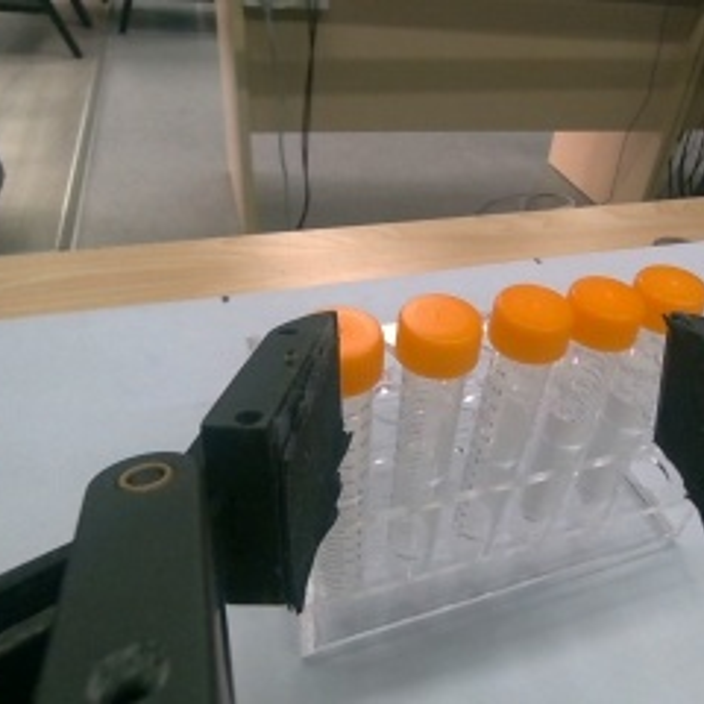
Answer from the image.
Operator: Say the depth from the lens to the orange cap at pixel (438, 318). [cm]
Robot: It's roughly 15.3 cm from the lens.
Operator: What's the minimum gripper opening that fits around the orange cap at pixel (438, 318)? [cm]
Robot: I'd estimate 1.9 cm.
